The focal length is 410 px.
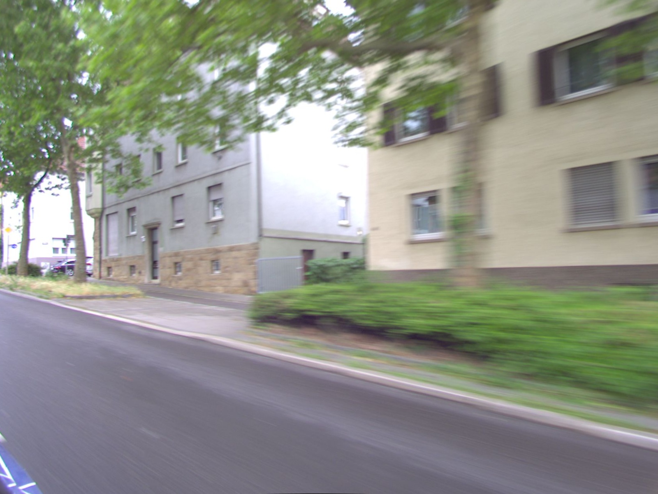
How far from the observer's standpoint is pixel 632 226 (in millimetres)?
8906

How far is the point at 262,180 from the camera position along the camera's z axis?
17.5 m

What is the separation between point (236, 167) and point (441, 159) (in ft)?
30.8

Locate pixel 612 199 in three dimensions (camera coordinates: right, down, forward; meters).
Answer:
(6.26, -1.01, 9.22)

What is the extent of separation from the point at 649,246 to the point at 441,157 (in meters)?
5.21

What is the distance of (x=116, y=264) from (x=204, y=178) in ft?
34.3

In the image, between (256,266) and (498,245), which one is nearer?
(498,245)

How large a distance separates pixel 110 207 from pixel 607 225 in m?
26.7

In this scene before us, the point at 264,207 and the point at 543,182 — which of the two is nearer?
the point at 543,182

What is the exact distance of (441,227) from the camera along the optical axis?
1175cm

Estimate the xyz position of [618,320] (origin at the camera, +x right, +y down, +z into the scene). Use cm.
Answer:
(286, 70, 413)

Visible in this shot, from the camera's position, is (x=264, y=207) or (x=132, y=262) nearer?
(x=264, y=207)

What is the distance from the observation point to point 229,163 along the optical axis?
18099 millimetres

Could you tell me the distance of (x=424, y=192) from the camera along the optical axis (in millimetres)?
12148

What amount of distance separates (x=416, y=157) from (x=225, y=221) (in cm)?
944

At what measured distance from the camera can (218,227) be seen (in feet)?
60.8

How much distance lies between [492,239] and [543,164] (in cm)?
211

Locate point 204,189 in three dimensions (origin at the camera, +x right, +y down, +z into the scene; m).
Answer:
(-5.95, -2.68, 19.35)

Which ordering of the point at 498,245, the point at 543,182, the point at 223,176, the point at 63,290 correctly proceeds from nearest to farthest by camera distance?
the point at 543,182, the point at 498,245, the point at 63,290, the point at 223,176

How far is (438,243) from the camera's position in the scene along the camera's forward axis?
38.4ft

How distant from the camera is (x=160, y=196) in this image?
2204cm

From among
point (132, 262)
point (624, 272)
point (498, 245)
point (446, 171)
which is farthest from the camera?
point (132, 262)

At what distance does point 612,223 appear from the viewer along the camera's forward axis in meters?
9.22
